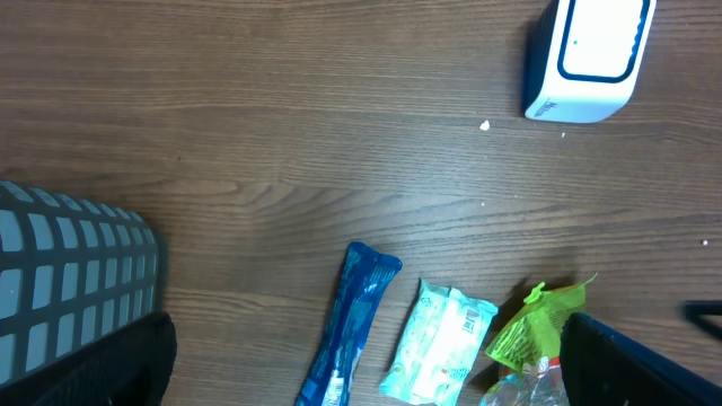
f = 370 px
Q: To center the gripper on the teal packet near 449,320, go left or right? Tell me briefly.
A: I'd say right.
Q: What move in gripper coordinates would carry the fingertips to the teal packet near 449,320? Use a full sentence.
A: It's 88 millimetres right, 199 millimetres down and 212 millimetres forward in the gripper's frame.
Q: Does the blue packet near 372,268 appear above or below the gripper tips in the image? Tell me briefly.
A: The blue packet near 372,268 appears above the gripper tips in the image.
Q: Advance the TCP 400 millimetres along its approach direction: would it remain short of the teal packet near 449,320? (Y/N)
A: N
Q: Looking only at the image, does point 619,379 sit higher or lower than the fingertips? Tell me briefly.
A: In the image, point 619,379 appears lower than the fingertips.
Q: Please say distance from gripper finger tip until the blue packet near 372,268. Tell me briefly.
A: About 283 millimetres.
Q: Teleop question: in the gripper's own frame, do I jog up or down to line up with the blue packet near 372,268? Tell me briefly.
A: You'd move down.
